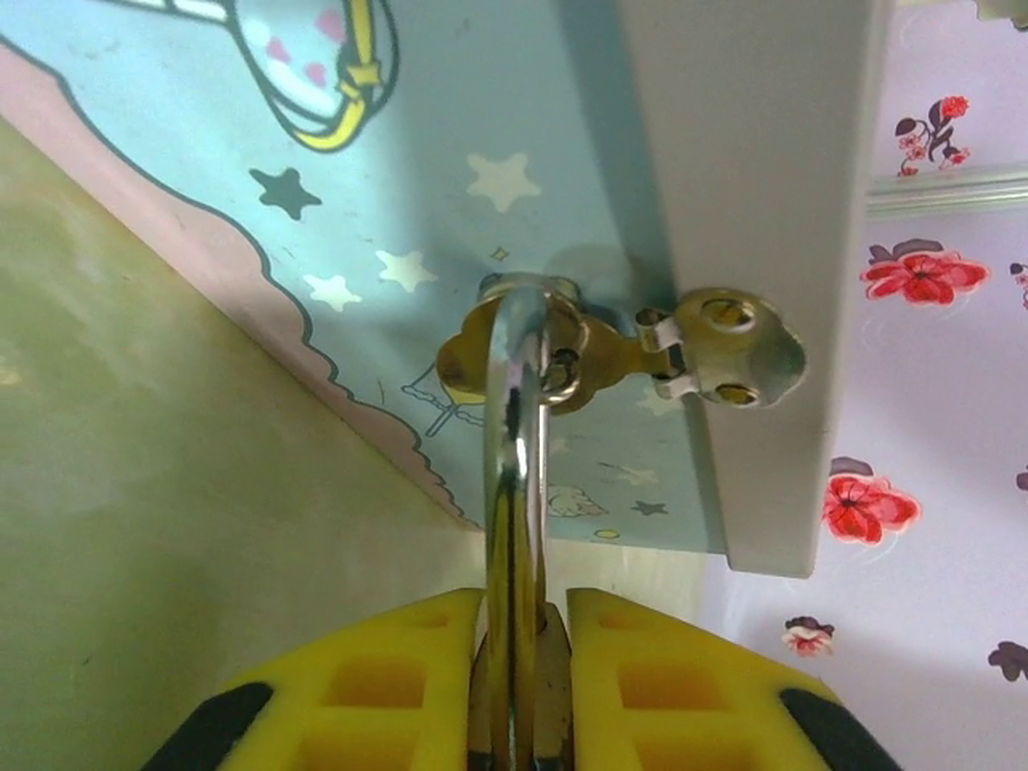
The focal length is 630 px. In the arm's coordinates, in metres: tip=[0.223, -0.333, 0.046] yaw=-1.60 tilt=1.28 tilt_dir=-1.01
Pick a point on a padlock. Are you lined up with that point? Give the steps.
Padlock: at (514, 482)
Spot straight below the gripper: (339, 561)
Error right in the picture ≈ -0.028 m, after correcting for the viewing angle (in raw pixels, the point is right of the landing spot)
Error up in the picture ≈ 0.018 m
Picture right, in the arm's axes = (cos(yaw), sin(yaw)) = (cos(-1.60), sin(-1.60)) = (-0.029, -1.000)
Picture up, in the arm's axes = (-sin(yaw), cos(yaw)) = (1.000, -0.029)
Move = error right × picture right + error up × picture up = -0.028 × (-0.029, -1.000) + 0.018 × (1.000, -0.029) = (0.019, 0.027) m
Goal = tip + move = (0.223, -0.333) + (0.019, 0.027) = (0.242, -0.306) m
Length of the move = √(0.019² + 0.027²) = 0.033 m
Lined up (within 0.02 m)? 0.033 ≥ 0.02, so no
